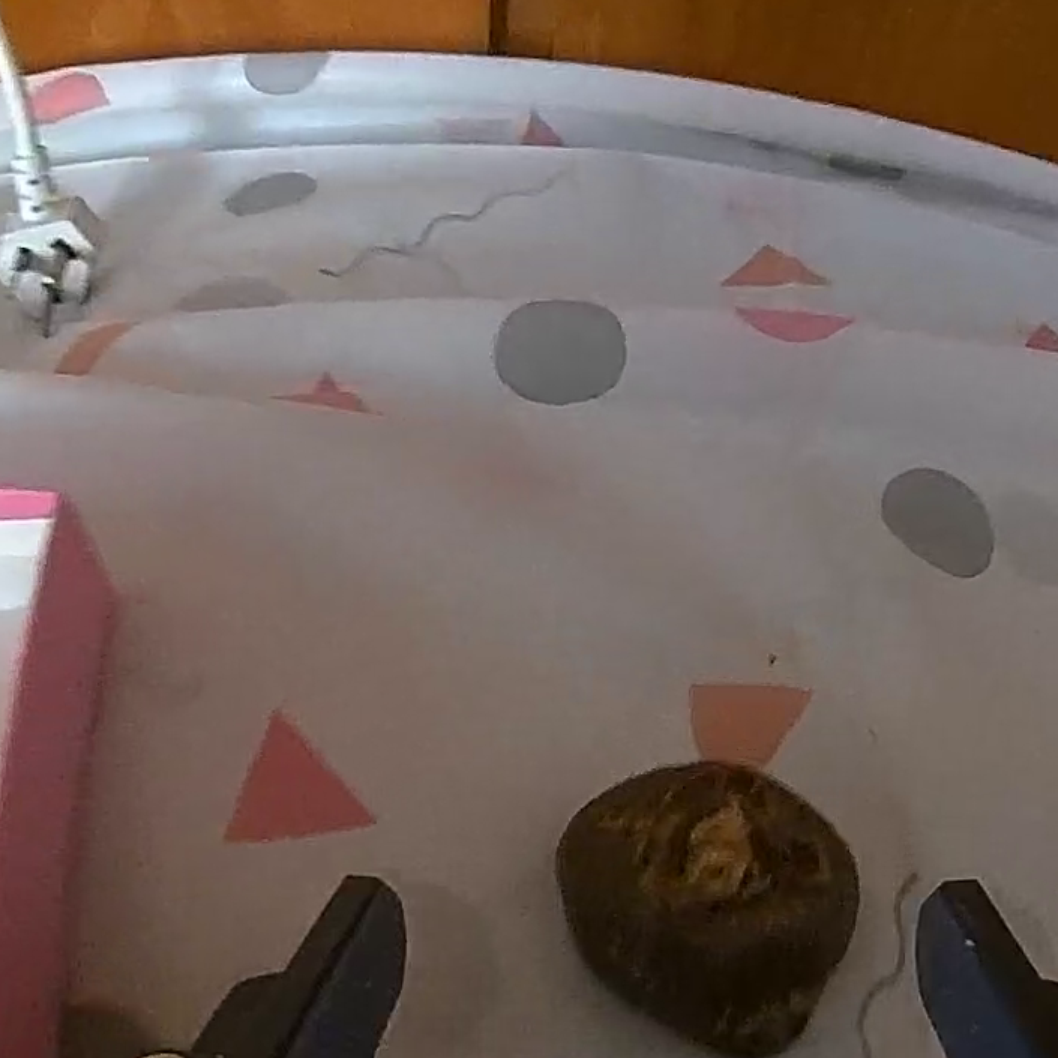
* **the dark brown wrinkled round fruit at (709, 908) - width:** 4.7 centimeters
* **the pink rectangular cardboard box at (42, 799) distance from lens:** 12.1 centimeters
